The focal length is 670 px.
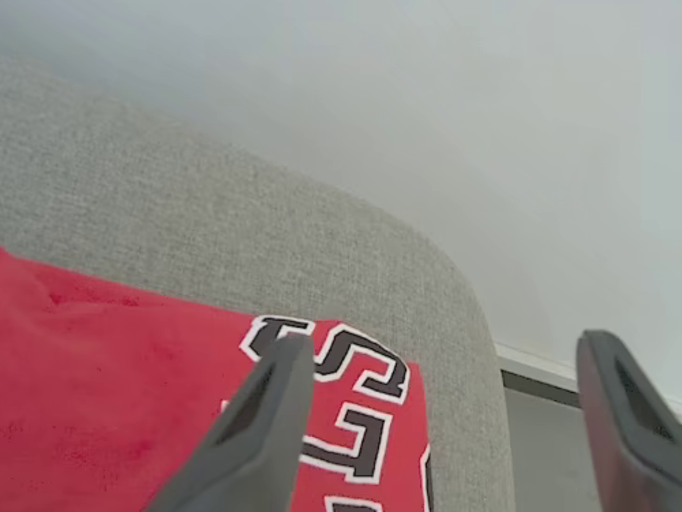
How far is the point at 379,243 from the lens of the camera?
0.304m

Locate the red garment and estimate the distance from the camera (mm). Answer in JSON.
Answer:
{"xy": [45, 434], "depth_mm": 185}

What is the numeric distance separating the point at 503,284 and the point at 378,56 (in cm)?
20.6

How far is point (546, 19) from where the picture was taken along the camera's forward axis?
13.84 inches

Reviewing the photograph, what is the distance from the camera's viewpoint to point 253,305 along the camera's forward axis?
9.63 inches

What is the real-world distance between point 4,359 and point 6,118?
9.6cm

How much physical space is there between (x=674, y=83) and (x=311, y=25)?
204 mm

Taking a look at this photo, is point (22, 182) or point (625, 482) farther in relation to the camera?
point (22, 182)

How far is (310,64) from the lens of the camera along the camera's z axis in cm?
39.1

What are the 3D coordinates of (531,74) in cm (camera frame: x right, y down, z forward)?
(10.7, -10.3, 37.5)

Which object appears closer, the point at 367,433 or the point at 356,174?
the point at 367,433

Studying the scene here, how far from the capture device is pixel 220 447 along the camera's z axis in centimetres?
8.7

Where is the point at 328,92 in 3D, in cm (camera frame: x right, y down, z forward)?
(-0.5, -9.4, 40.3)

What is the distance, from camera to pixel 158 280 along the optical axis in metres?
0.233

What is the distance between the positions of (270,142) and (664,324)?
0.345 m

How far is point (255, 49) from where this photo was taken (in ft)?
1.279

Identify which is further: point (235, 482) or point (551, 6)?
point (551, 6)

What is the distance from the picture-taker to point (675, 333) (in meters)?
0.527
